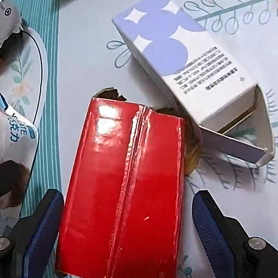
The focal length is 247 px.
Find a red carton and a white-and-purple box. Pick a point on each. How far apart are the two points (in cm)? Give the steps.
Red carton: at (125, 196), depth ≈ 10.9 cm
White-and-purple box: at (190, 64), depth ≈ 12.0 cm
Gap across the image ≈ 7.2 cm
Depth gap = 12.0 − 10.9 = 1.1 cm
Total distance = √(gap across the image² + depth gap²) = √(7.2² + 1.1²) = 7.3 cm
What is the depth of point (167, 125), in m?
0.117
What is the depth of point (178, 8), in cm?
13.2
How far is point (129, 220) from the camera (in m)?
0.106
